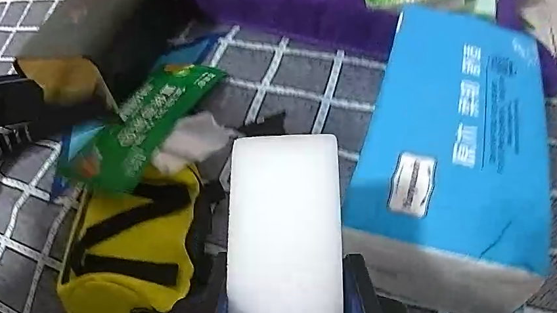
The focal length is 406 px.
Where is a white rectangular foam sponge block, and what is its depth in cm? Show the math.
Pixel: (285, 280)
Endpoints: (227, 284), (341, 284)
Size in the image = 341 - 227 = 114 px
Real size ≈ 2.7 cm
Depth = focal length × real size / size in the image = 406 × 2.7 / 114 = 9.6 cm
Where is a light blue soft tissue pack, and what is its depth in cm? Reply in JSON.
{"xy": [459, 163], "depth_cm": 15.3}
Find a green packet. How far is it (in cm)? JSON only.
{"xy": [150, 123], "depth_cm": 22.1}
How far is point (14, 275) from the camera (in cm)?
19.5
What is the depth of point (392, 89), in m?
0.184
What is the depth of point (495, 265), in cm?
13.2
